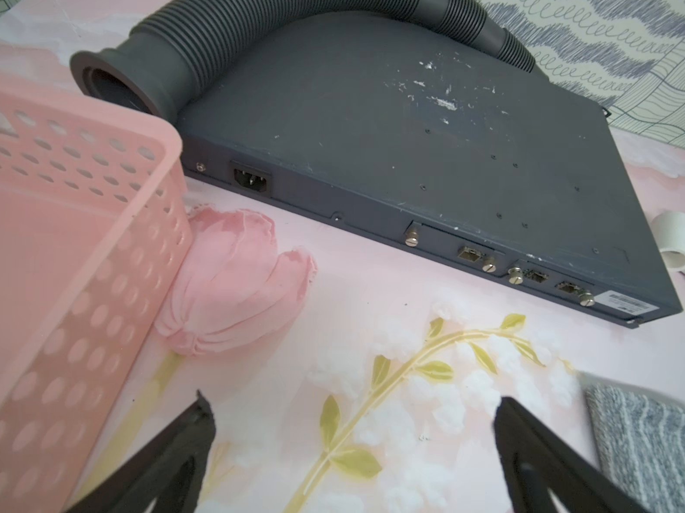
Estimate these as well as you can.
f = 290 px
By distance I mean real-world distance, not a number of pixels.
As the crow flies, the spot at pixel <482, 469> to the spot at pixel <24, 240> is 0.324 m.
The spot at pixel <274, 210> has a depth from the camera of 0.245 m.
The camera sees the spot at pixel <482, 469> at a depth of 0.187 m.
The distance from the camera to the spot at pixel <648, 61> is 0.362 m.
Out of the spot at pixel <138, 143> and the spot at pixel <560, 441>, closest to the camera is the spot at pixel <560, 441>.
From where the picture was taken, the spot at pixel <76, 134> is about 0.163 m away.
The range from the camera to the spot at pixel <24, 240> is 0.195 m.
